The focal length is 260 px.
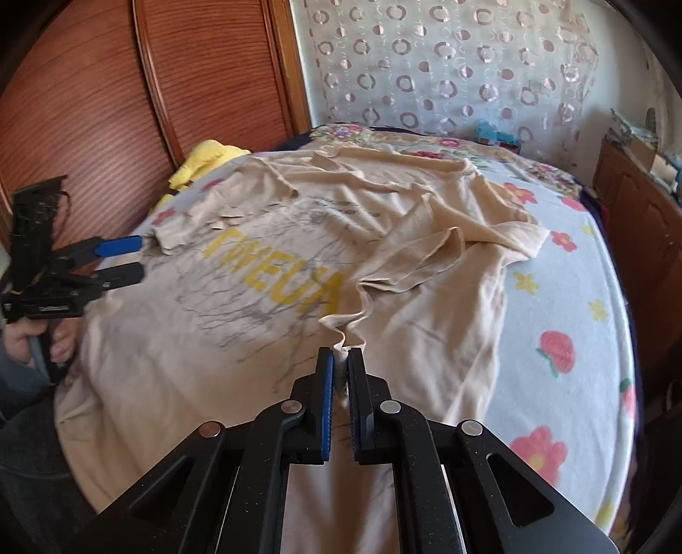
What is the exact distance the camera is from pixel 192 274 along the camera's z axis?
0.774 feet

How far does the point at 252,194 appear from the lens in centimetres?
32.5

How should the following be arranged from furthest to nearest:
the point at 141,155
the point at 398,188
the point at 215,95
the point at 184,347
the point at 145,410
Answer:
the point at 215,95, the point at 141,155, the point at 398,188, the point at 184,347, the point at 145,410

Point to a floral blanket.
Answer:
[567,324]

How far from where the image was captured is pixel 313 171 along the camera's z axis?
1.066 feet

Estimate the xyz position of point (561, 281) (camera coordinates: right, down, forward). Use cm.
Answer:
(19.2, -0.8, 16.7)

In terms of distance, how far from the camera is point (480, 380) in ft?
0.406

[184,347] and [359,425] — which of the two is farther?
[184,347]

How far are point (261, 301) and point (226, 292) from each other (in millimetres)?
39

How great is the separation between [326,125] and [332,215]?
1.377 m

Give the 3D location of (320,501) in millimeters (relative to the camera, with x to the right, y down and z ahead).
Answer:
(-10, 106, 100)

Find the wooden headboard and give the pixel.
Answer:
(107, 107)

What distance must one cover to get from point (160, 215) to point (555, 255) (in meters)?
0.575

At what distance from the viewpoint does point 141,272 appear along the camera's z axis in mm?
176

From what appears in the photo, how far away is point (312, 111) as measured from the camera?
2.007 metres

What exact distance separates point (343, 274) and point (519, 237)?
15.0 centimetres

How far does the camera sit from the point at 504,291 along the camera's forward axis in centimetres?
17.4

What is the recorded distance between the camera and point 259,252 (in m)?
0.240

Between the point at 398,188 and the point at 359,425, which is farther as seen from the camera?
the point at 398,188
